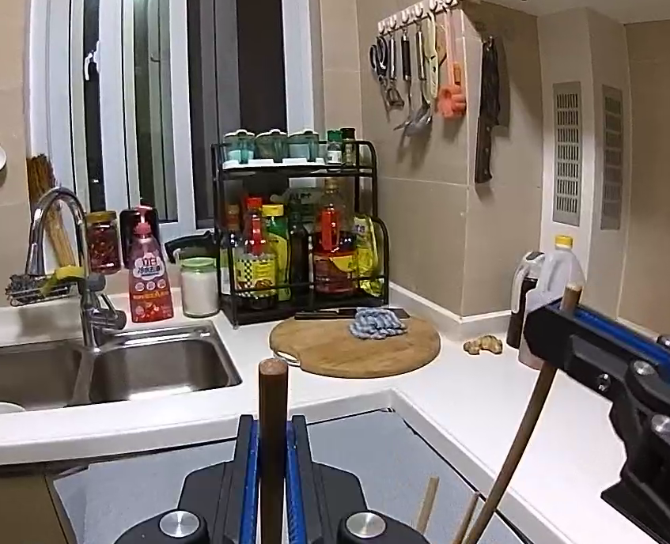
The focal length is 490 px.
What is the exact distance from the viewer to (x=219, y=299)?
119.1 centimetres

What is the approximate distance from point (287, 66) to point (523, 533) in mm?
1239

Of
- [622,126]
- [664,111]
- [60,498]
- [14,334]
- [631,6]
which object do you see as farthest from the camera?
[14,334]

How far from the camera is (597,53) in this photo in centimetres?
82.2

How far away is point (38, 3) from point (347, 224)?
103.6 cm

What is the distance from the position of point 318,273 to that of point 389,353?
1.149ft

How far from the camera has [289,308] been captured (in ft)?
3.78

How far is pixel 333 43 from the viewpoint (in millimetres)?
1244

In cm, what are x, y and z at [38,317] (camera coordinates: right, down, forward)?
(-74.5, 10.6, 106.2)

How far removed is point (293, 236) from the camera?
120.0cm

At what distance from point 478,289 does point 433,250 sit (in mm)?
136

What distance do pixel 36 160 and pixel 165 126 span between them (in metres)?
0.36

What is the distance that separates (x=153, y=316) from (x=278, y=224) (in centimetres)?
38.1

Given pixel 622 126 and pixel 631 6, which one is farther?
pixel 622 126

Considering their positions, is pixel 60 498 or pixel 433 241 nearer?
pixel 60 498

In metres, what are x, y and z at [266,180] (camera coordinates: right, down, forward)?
(-0.170, -0.231, 1.203)

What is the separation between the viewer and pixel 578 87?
86.5 centimetres

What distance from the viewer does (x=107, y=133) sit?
45.82 inches

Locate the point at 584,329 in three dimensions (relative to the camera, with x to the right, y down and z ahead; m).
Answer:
(0.081, 0.017, 0.141)

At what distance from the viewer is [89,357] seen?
3.150 feet

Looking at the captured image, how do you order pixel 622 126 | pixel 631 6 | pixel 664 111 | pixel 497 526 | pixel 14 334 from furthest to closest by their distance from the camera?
pixel 14 334 → pixel 622 126 → pixel 664 111 → pixel 631 6 → pixel 497 526

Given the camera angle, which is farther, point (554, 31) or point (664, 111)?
point (554, 31)

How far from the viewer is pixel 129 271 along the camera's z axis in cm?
112.8
